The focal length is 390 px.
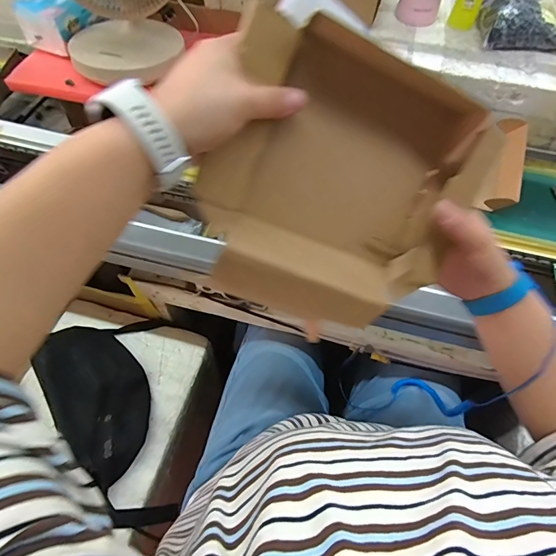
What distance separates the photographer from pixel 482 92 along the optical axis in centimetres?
70.1

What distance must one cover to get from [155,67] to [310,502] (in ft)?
2.23

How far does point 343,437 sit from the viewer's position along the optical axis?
0.29 meters

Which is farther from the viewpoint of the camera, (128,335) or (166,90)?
(128,335)

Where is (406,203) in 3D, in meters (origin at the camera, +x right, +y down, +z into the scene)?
(0.111, -0.064, 0.334)

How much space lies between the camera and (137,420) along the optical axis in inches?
24.31

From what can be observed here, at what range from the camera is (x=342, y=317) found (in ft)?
1.15

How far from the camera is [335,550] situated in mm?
192

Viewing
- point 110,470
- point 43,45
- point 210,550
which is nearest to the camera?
point 210,550

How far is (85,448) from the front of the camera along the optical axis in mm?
551

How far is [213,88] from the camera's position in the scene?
242 mm

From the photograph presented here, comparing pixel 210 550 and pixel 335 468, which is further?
pixel 335 468

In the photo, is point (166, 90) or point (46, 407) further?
point (46, 407)

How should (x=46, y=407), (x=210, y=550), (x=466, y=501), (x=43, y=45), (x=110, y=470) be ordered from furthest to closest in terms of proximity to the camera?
1. (x=43, y=45)
2. (x=46, y=407)
3. (x=110, y=470)
4. (x=466, y=501)
5. (x=210, y=550)

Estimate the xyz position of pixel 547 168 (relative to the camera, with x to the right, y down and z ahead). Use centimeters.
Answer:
(43.9, -17.9, 63.3)

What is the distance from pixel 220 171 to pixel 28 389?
55.3 centimetres

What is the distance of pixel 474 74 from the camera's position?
0.69 m

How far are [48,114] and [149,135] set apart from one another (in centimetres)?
79.6

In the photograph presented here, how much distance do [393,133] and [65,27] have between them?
66.3 centimetres

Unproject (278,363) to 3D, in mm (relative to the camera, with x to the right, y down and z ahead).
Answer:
(1, 129, 585)

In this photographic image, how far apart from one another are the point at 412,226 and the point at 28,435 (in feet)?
1.02

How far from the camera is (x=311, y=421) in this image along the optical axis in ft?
1.43

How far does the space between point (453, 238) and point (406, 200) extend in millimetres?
51
